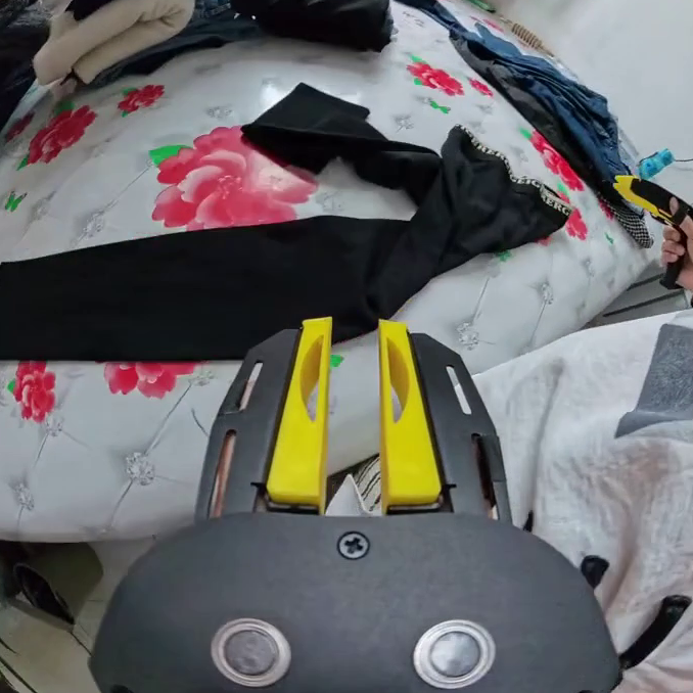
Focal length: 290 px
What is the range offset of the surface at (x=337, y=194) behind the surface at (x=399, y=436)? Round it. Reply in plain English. Estimated 23 cm.
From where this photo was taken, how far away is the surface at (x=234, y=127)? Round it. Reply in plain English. Close to 29 cm.
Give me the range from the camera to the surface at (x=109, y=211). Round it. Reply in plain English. The camera is 24 cm from the surface at (x=109, y=211).
